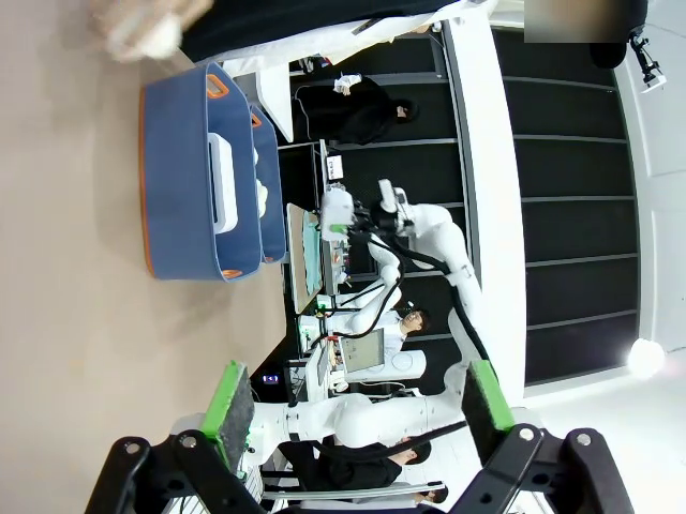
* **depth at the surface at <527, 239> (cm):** 421.6
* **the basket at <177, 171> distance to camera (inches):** 16.3
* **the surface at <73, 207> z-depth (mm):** 296
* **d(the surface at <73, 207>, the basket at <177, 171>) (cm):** 14.3
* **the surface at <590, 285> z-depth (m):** 4.135
